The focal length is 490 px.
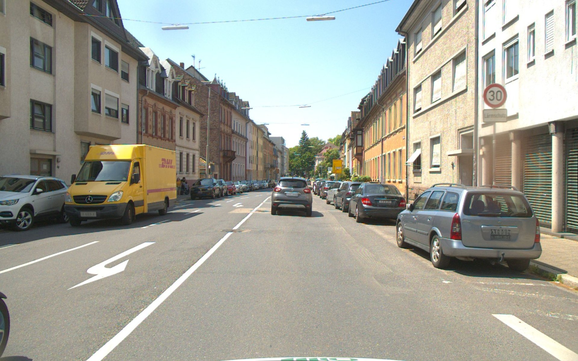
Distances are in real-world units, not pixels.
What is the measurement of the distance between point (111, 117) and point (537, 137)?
23807 millimetres

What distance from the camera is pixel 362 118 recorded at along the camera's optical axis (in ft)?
197

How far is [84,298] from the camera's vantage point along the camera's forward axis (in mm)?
6230

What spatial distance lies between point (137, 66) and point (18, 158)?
15.4 meters

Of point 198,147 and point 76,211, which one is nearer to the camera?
point 76,211

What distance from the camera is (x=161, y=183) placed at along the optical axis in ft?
64.9

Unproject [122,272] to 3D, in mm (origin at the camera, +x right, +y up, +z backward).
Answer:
(-2800, -1484, -7961)

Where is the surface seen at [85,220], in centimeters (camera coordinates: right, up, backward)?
(-658, -127, -1532)

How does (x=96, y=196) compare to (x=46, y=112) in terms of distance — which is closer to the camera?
(x=96, y=196)

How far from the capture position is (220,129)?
64.7 m

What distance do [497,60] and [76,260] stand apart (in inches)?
540

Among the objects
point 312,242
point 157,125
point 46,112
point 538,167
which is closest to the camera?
point 312,242

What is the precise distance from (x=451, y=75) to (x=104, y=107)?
19.4 m

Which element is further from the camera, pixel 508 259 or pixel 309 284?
pixel 508 259

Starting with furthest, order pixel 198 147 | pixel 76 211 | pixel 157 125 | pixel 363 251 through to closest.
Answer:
pixel 198 147, pixel 157 125, pixel 76 211, pixel 363 251

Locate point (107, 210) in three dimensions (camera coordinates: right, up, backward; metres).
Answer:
(-5.90, -1.00, -15.39)

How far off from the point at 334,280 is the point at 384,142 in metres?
32.3

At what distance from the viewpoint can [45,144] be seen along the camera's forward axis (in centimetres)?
2364

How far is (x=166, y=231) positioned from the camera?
46.4ft

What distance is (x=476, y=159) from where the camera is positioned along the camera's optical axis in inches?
693

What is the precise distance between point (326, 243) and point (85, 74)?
20.4 metres

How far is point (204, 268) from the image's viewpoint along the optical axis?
27.1ft

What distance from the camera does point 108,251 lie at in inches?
406
